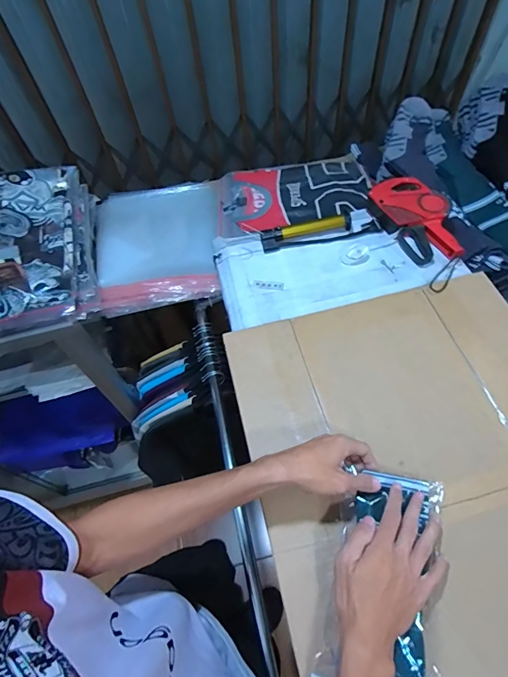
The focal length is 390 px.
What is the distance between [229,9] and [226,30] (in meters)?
0.068

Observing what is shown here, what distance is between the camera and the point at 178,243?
97.2cm

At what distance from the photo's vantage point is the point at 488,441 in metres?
0.584

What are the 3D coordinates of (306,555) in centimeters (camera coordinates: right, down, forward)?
(6.9, 28.6, 50.7)

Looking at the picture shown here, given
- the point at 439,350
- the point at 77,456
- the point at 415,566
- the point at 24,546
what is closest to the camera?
the point at 24,546

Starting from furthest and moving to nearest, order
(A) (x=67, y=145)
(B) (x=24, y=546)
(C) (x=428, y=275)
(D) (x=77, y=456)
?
(A) (x=67, y=145)
(D) (x=77, y=456)
(C) (x=428, y=275)
(B) (x=24, y=546)

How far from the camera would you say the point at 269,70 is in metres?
1.663

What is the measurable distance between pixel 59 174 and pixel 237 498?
74.3 cm

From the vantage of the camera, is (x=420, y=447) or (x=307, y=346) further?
(x=307, y=346)

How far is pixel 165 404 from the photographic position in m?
0.942

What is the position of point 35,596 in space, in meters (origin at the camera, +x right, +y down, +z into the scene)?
(-0.164, 0.194, 0.290)

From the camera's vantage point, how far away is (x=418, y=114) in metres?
0.966

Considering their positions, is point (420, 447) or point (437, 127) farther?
point (437, 127)

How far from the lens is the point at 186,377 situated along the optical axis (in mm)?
953

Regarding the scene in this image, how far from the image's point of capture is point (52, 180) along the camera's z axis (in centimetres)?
79.2

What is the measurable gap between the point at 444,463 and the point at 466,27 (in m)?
1.918

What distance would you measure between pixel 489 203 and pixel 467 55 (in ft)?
4.129

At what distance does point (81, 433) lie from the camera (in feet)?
3.490

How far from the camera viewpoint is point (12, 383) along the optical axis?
876mm

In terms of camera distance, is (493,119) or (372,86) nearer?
(493,119)

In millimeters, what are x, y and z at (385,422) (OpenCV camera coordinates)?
(209, 134, 613)

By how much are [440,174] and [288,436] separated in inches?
30.50

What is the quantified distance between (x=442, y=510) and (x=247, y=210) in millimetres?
758
